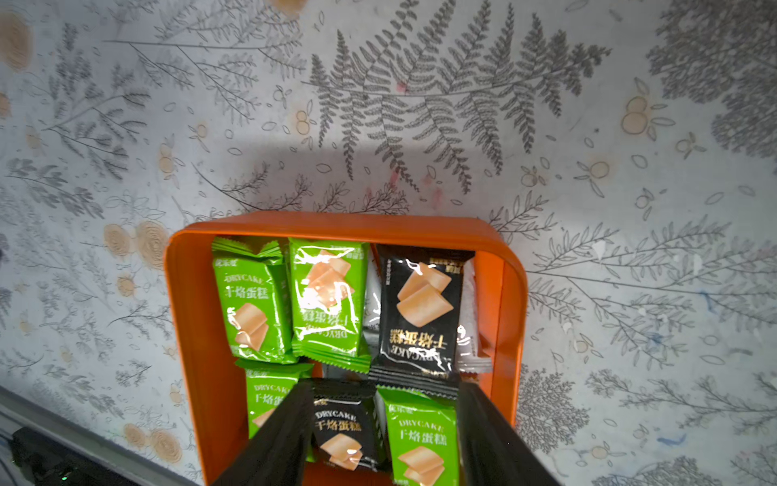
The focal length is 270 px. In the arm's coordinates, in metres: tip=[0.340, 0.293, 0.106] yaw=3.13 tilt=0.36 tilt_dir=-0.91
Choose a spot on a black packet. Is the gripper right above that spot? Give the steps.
Black packet: pixel (342, 425)
Spot straight below the gripper: (410, 322)
Offset right in the image ≈ -0.042 m
Offset up in the image ≈ -0.072 m
Image right, in the arm's axes = (cos(yaw), sin(yaw)) = (cos(3.13), sin(3.13)) = (-1.000, 0.012)
Image up, in the arm's axes = (-sin(yaw), cos(yaw)) = (-0.012, -1.000)
Move = offset right * image right + offset up * image up = -0.042 * (-1.000, 0.012) + (-0.072) * (-0.012, -1.000) = (0.043, 0.071) m
New position = tip + move = (0.340, 0.293) + (0.043, 0.071) = (0.383, 0.364) m
Length of the move = sqrt(0.043^2 + 0.071^2) = 0.083 m
Lined up (within 0.02 m)? 0.083 >= 0.02, so no
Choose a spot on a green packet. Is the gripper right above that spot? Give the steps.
Green packet: pixel (420, 438)
Spot straight below the gripper: (410, 322)
Offset right in the image ≈ 0.008 m
Offset up in the image ≈ -0.074 m
Image right, in the arm's axes = (cos(yaw), sin(yaw)) = (cos(3.13), sin(3.13)) = (-1.000, 0.012)
Image up, in the arm's axes = (-sin(yaw), cos(yaw)) = (-0.012, -1.000)
Move = offset right * image right + offset up * image up = 0.008 * (-1.000, 0.012) + (-0.074) * (-0.012, -1.000) = (-0.007, 0.074) m
New position = tip + move = (0.340, 0.293) + (-0.007, 0.074) = (0.333, 0.367) m
Length of the move = sqrt((-0.007)^2 + 0.074^2) = 0.074 m
Lined up (within 0.02 m)? 0.074 >= 0.02, so no
